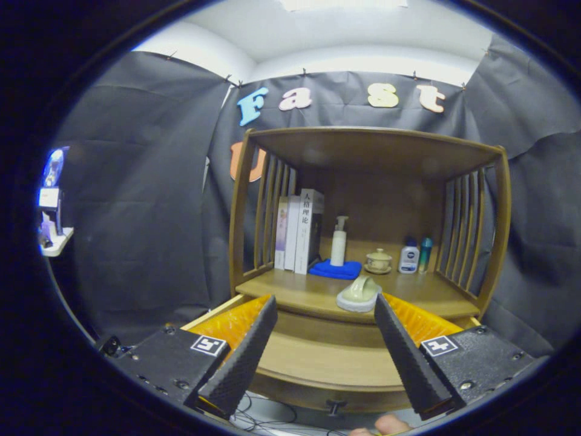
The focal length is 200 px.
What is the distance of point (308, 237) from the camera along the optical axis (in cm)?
52.8

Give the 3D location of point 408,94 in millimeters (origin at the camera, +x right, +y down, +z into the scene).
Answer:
(768, -1036, 914)

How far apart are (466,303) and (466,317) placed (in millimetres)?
55

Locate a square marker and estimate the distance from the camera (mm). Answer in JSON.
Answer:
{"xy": [208, 346], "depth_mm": 64}

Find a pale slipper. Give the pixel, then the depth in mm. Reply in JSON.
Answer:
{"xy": [359, 295], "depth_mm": 310}

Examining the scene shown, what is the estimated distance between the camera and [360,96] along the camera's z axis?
1.054 metres

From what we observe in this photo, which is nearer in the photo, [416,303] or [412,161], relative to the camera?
[416,303]

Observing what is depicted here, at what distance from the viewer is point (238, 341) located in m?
0.080

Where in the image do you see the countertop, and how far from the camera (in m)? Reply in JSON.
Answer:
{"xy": [311, 293], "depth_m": 0.397}

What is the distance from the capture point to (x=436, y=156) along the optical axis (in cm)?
33.8

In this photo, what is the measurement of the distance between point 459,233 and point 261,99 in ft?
5.322

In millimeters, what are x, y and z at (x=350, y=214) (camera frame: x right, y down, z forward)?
(201, -16, 642)

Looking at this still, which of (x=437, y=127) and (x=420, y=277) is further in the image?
(x=437, y=127)

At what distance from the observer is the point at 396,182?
1.916ft

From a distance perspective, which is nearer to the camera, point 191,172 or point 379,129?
point 379,129

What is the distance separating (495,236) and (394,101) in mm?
1265

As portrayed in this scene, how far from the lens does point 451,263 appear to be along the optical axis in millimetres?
403

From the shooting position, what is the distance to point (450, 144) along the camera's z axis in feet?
0.852

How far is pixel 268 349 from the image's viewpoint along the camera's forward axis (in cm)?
31.3

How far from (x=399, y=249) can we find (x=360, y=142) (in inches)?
17.14
